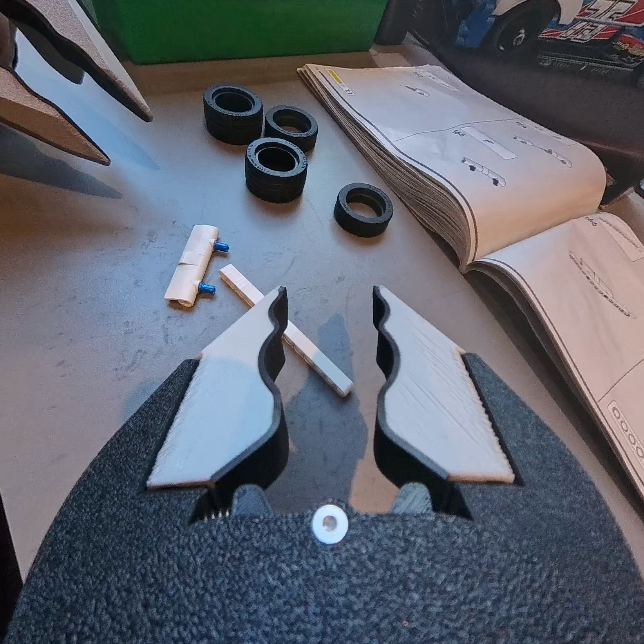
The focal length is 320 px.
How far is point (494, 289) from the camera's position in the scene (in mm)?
234

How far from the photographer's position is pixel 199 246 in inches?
7.54

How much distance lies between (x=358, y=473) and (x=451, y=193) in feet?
0.627

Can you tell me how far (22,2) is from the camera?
14.9cm

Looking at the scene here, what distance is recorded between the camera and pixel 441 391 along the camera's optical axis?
0.267 ft

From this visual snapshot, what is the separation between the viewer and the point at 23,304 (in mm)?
163

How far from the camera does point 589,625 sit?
40mm

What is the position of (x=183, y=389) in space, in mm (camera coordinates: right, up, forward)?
(-36, -18, 84)

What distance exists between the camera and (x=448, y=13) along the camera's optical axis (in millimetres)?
378

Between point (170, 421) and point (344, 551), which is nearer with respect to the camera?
point (344, 551)

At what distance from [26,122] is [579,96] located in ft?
1.441

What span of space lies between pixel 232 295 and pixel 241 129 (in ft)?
0.464

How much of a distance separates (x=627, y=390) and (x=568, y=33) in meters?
0.335

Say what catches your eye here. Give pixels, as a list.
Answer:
- long white beam (288, 335)

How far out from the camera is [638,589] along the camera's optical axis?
1.82 inches

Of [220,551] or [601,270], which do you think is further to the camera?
[601,270]

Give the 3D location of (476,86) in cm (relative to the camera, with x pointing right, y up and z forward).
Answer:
(18.9, 28.8, 38.0)

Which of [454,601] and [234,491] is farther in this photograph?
[234,491]
